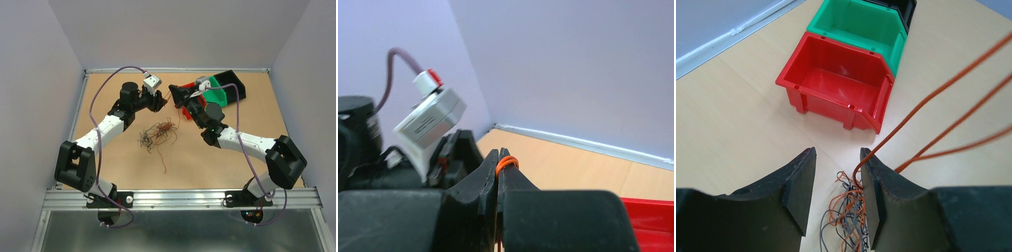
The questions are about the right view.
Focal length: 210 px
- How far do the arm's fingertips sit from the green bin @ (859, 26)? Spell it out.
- Thirty-eight centimetres
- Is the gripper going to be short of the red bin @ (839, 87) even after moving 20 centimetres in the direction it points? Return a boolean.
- True
